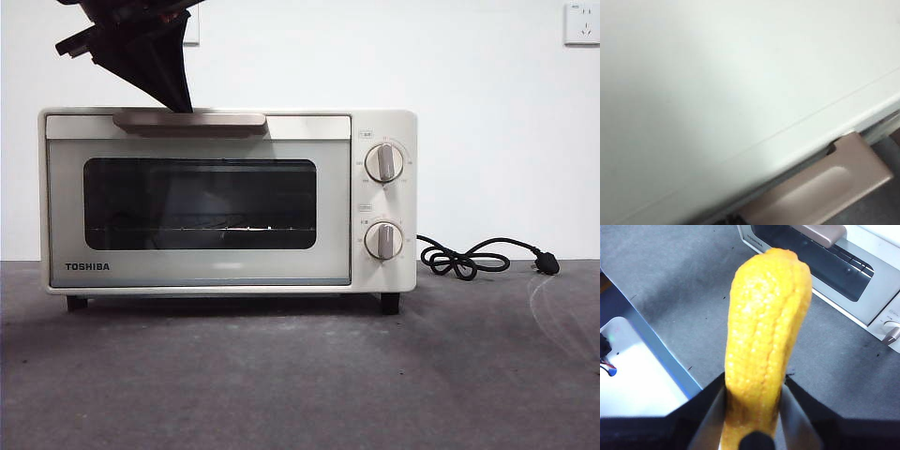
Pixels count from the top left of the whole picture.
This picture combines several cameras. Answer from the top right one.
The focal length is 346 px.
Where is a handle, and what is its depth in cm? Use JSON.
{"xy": [817, 200], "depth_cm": 14.4}
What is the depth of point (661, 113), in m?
0.140
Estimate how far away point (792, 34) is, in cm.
15.7
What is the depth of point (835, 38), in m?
0.158
